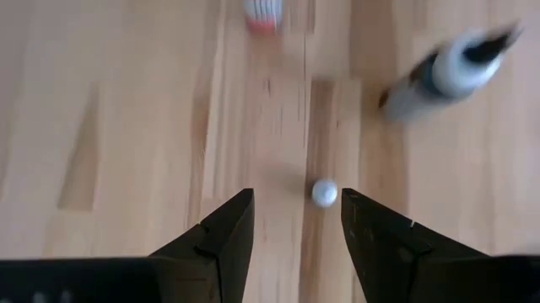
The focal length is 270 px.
whats the distance gripper tips -> the small bottle located at (460, 66)
Roughly 0.114 meters.

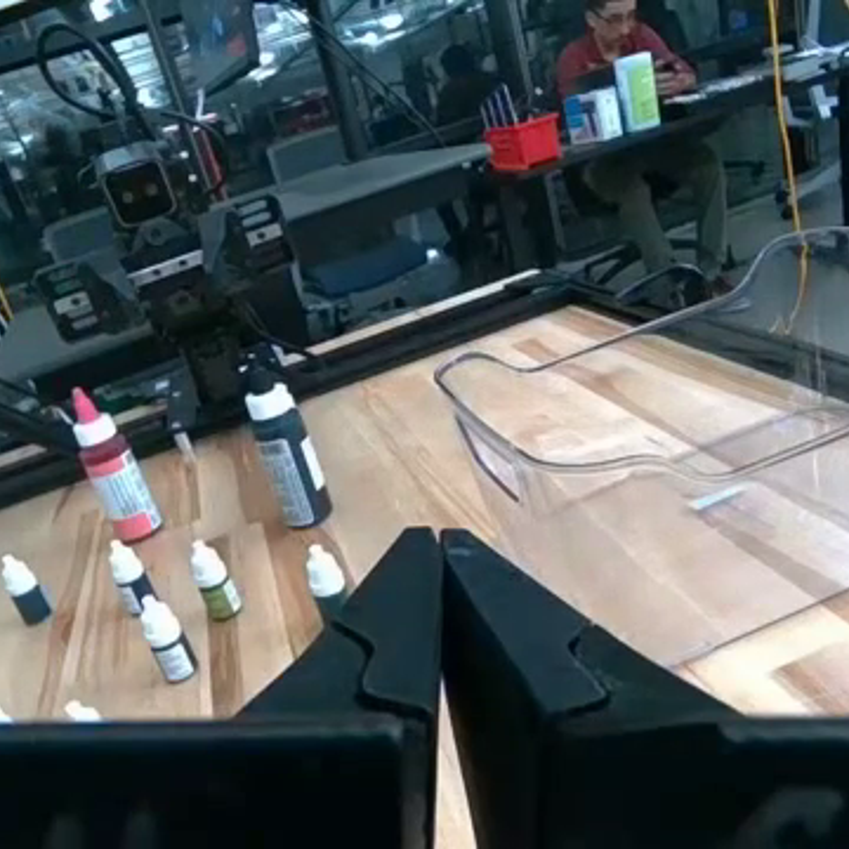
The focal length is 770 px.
whats the distance gripper tips -> the small white-capped bottle located at (161, 626)
Roughly 0.316 meters.

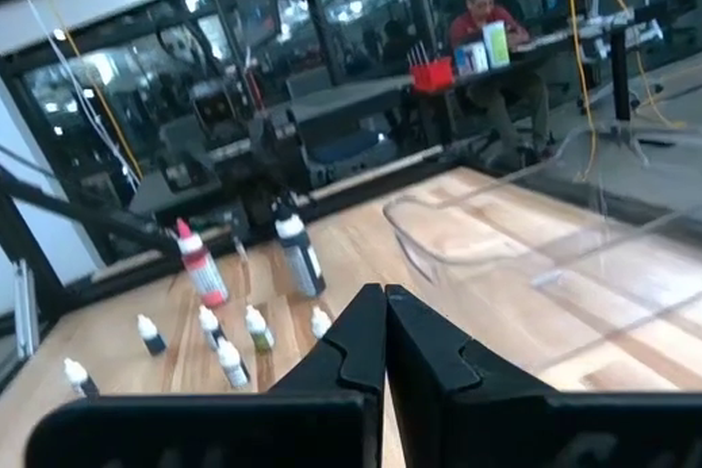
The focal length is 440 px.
whats the distance gripper tips -> the small white-capped bottle located at (146, 328)
Roughly 0.444 meters.

